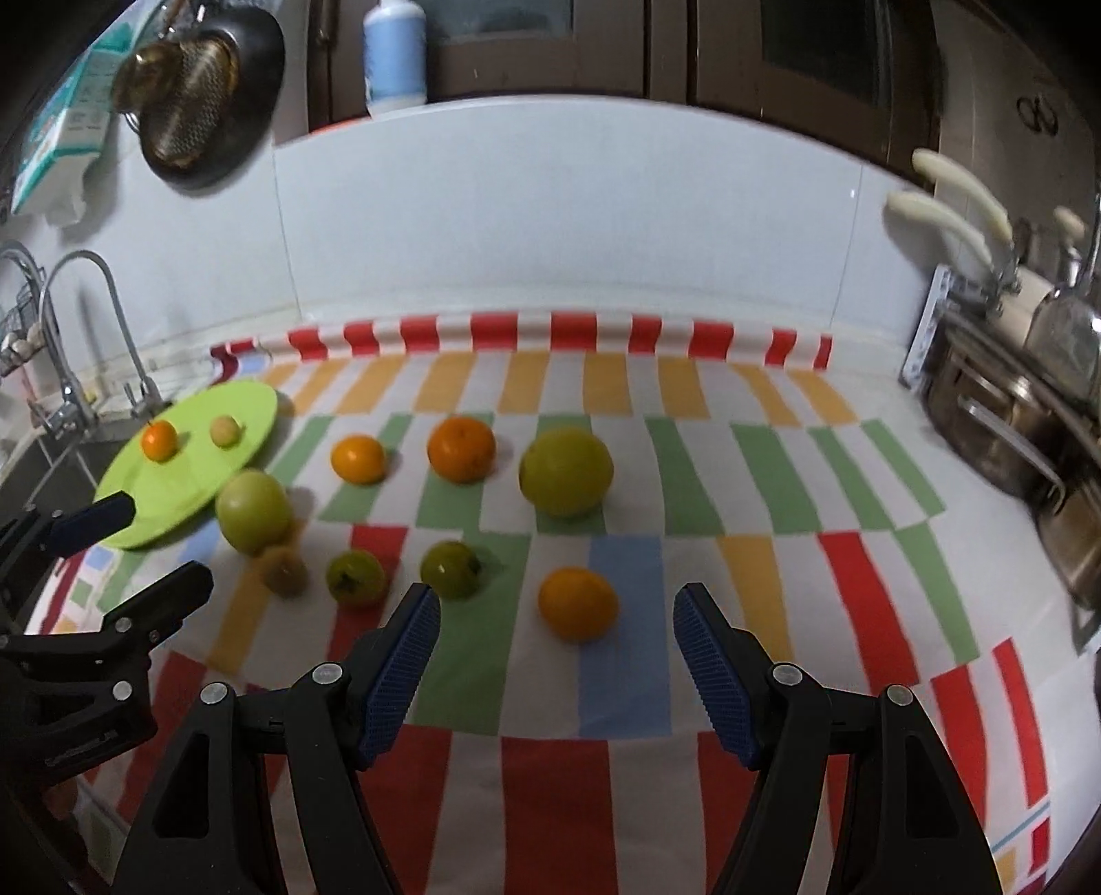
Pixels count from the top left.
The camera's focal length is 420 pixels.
**Can I get the width of the big yellow-green fruit at 568,470? Roughly is fine.**
47 millimeters

**In this image, is the orange at 460,445 narrower than 100 millimeters?**
yep

**How far does the camera sit from the green fruit at 254,514? Roughly is fine.**
194 millimeters

**How far back from the lens is the big yellow-green fruit at 568,470? Roughly is fine.**
211 millimeters

